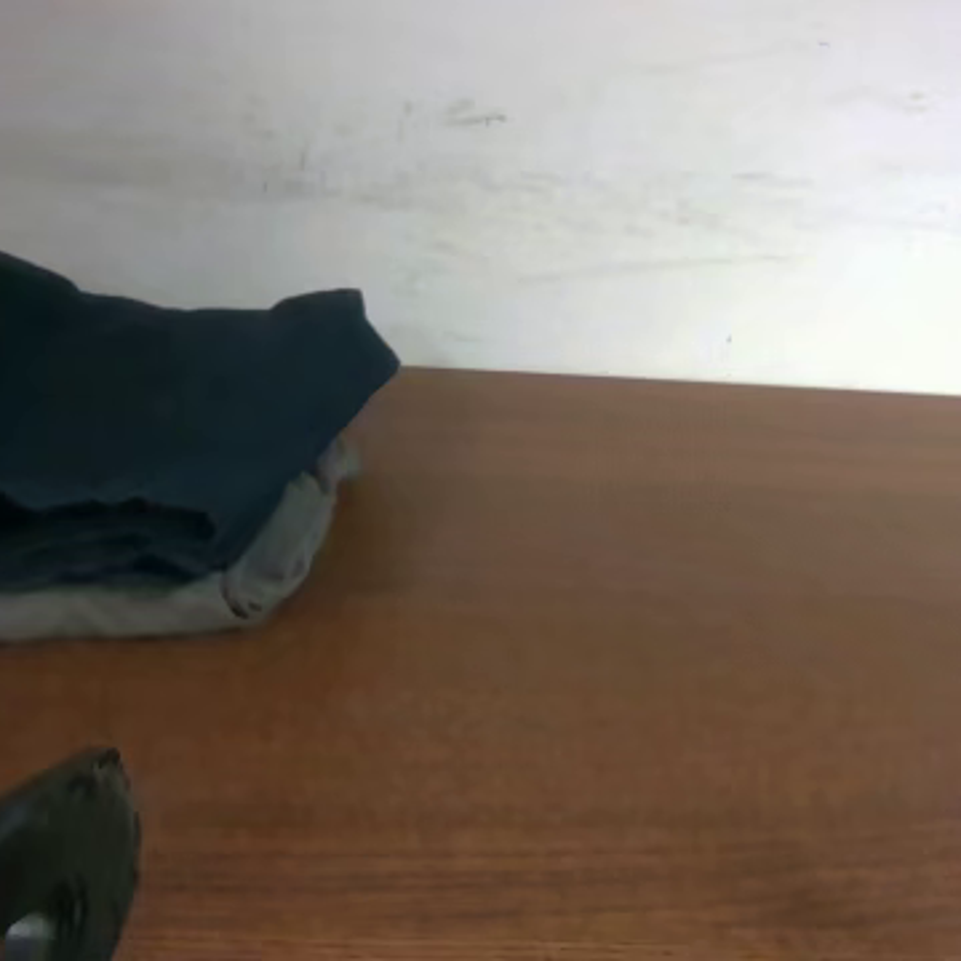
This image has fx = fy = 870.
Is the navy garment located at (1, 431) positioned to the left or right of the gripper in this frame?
left
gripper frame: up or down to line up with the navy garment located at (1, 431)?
down
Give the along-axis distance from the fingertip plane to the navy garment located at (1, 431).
~269 mm
